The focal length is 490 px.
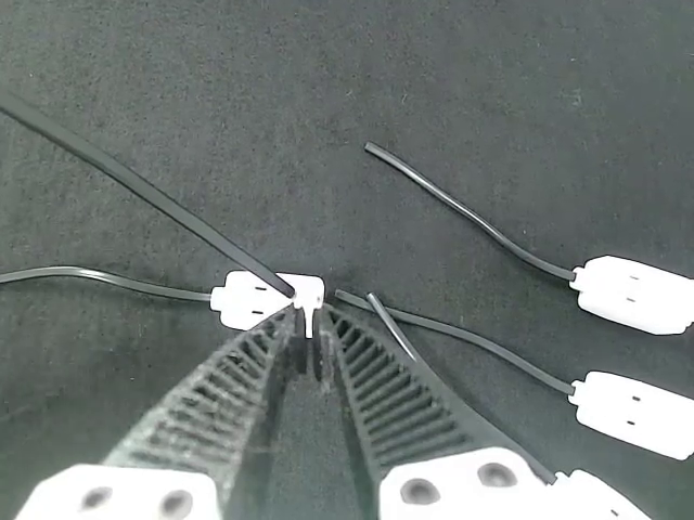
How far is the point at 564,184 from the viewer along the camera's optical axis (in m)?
0.275

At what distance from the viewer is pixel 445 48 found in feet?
0.957

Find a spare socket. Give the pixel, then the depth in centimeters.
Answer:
[634, 294], 24.5 centimeters

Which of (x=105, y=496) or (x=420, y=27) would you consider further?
(x=420, y=27)

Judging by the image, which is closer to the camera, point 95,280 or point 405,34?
point 95,280

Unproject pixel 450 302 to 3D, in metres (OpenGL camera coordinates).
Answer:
(0.058, -0.027, -0.261)

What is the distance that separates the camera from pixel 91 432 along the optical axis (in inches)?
9.69

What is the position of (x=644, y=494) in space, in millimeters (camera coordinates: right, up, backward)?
(150, -120, -243)

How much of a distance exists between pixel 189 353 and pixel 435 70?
210 mm

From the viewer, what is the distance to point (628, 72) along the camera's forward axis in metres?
0.290

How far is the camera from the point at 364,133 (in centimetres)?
28.0

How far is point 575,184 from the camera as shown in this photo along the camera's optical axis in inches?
10.83

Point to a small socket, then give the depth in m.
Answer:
(247, 300), 0.242 m

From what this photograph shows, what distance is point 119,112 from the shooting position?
280mm

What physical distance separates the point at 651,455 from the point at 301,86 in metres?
0.269

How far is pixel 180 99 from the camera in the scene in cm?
28.2

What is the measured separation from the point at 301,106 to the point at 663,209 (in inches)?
8.23

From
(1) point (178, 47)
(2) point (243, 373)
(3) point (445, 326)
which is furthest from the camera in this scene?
(1) point (178, 47)
